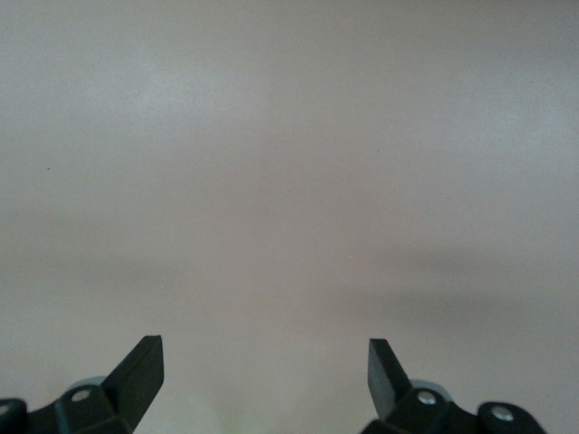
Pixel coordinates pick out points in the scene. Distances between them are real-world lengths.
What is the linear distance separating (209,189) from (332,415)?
0.443 metres

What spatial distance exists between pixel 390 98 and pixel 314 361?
44.0 cm

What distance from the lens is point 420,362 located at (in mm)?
581

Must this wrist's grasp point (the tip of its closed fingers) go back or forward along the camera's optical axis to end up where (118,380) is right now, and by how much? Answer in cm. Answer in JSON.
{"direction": "back", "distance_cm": 4.9}

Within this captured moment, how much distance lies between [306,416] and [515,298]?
402 mm

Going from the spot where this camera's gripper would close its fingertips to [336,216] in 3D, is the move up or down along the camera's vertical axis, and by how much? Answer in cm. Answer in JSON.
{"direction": "up", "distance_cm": 6.3}

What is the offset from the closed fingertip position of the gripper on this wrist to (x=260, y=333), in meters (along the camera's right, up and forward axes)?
(-0.043, -0.134, 0.426)

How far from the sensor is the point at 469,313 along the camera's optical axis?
0.563 m

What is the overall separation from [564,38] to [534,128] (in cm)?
12.6

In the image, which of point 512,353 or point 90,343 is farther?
point 90,343

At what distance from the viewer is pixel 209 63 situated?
520mm

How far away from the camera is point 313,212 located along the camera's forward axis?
550mm

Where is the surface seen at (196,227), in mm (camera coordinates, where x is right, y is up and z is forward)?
(-153, -14, 564)

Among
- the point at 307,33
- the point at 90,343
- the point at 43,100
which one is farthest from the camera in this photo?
the point at 90,343

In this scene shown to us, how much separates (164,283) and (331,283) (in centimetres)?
27.8

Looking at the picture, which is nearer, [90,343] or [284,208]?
[284,208]

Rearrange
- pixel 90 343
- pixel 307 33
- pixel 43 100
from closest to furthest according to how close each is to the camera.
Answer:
pixel 307 33
pixel 43 100
pixel 90 343

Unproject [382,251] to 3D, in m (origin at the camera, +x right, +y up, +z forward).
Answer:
(0.143, -0.053, 0.554)

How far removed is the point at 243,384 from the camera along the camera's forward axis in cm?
60.8

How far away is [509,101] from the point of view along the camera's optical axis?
1.661 feet

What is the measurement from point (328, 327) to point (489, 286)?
26.6cm

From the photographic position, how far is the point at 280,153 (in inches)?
21.14

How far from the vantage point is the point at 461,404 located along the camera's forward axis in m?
0.586

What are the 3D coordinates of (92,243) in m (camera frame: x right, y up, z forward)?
(-0.331, -0.042, 0.579)

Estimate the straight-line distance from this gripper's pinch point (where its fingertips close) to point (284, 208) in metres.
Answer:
0.394

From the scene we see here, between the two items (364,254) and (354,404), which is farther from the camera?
(354,404)

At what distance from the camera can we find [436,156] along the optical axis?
20.68 inches
